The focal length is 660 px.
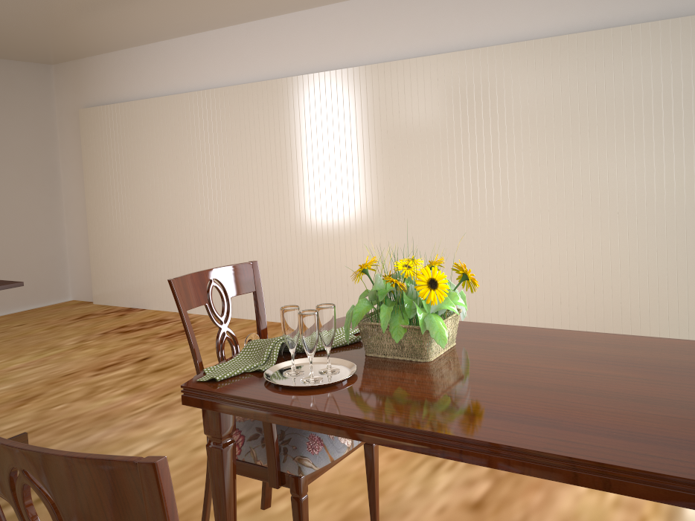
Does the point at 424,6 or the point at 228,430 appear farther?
the point at 424,6

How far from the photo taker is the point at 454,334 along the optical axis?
5.25 ft

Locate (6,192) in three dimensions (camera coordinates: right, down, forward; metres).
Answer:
(-3.29, -0.66, 6.33)

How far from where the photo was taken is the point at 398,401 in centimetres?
126

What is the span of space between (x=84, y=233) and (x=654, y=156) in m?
5.37

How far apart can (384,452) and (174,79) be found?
4.14 meters

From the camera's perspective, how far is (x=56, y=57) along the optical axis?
20.6 ft

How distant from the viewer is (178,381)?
3994 millimetres

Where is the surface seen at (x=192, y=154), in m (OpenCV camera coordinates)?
(-1.35, -0.92, 5.66)

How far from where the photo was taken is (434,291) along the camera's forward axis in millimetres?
1425

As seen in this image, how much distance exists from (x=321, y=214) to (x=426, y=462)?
2.61 metres

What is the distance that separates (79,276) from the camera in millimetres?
6848

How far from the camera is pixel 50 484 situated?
0.67 m

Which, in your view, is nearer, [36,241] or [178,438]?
[178,438]

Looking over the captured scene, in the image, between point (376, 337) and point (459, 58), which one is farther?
point (459, 58)

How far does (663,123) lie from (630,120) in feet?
0.57

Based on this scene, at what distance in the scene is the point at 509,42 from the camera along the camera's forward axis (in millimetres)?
4126

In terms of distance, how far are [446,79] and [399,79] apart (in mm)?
350

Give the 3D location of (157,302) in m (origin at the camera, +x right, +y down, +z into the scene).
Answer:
(-1.76, 0.38, 6.16)

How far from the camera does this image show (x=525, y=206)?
417cm

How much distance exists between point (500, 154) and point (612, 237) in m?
0.85

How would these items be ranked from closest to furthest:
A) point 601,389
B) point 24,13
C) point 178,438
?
point 601,389 < point 178,438 < point 24,13

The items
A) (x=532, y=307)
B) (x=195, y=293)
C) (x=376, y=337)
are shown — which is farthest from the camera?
(x=532, y=307)
